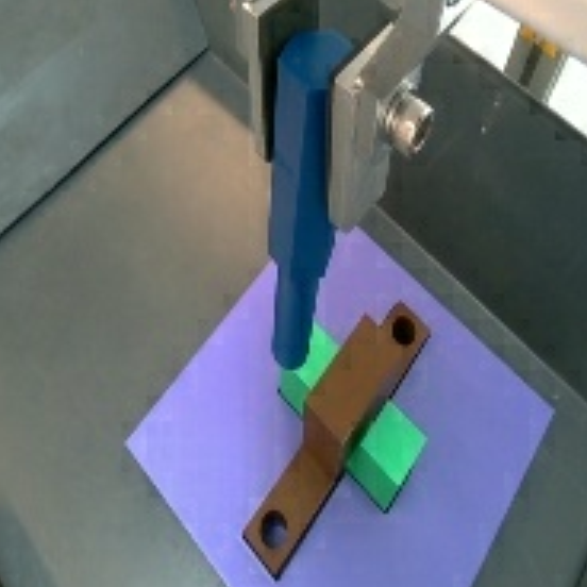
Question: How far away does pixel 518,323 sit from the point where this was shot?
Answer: 455 mm

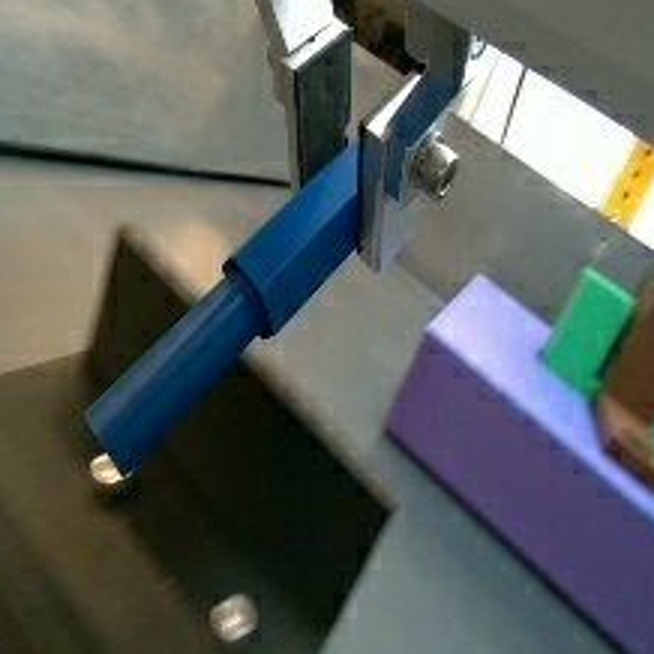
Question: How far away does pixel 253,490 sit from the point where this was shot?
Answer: 151 mm

